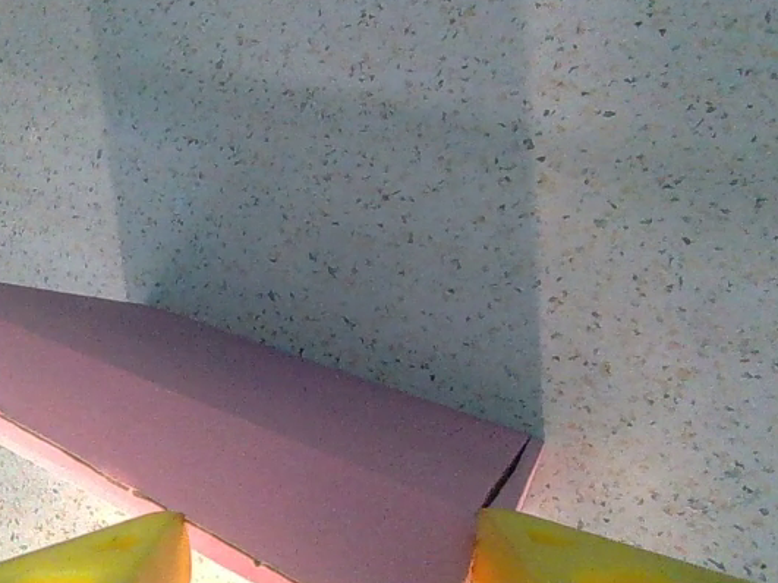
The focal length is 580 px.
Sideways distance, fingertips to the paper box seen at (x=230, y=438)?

23 millimeters left

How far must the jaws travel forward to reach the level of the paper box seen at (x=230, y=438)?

Around 41 millimeters

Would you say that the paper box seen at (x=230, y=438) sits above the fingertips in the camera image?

Yes

